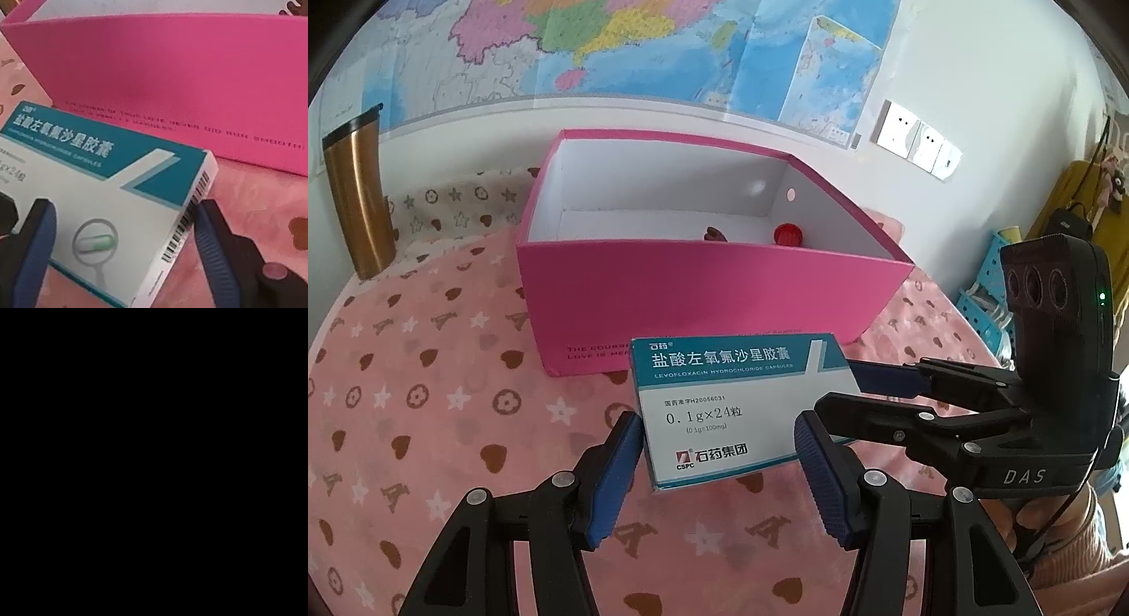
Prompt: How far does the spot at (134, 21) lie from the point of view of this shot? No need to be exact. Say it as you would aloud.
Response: Six inches

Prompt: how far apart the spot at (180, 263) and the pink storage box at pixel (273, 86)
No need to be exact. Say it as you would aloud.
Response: Four inches

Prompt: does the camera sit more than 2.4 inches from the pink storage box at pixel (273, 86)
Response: Yes

